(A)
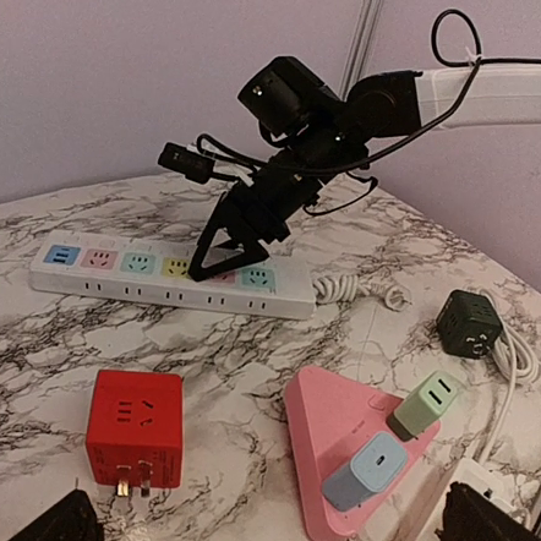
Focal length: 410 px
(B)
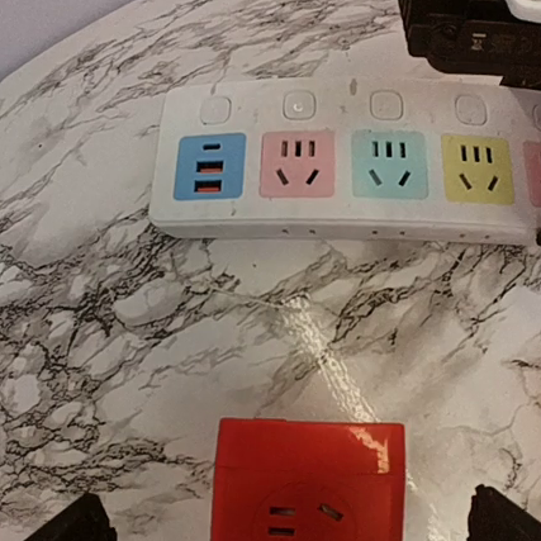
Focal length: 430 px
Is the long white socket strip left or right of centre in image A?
Left.
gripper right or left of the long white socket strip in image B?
Left.
